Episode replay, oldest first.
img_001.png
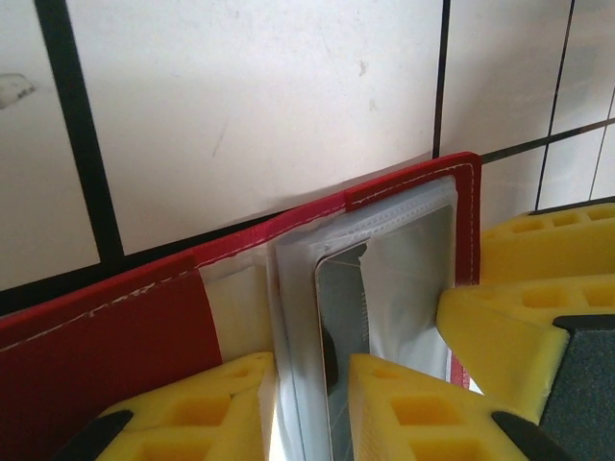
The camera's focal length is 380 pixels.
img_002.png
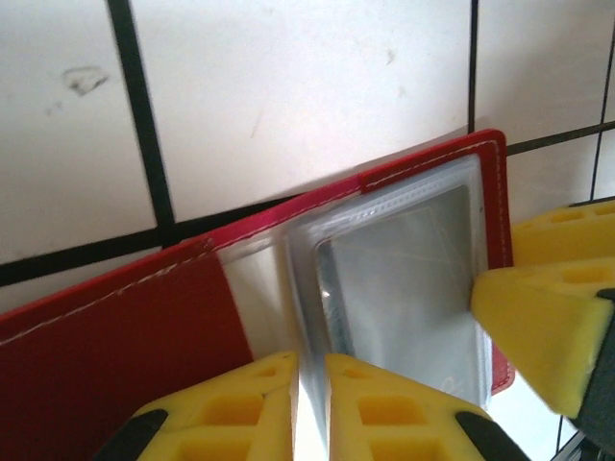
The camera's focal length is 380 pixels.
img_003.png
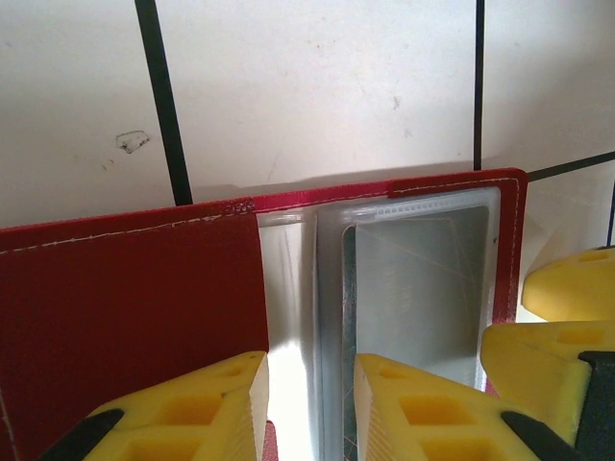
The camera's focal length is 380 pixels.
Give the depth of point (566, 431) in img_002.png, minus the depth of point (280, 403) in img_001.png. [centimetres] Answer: 14.5 cm
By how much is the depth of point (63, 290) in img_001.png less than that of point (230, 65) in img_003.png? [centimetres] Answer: 2.4 cm
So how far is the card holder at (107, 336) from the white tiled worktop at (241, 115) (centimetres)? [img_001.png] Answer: 4.7 cm
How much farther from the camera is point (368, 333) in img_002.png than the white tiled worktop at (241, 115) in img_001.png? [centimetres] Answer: 2.9 cm
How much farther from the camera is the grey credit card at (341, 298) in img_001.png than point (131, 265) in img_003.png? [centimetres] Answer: 2.1 cm
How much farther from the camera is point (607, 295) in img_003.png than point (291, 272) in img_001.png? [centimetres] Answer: 6.1 cm
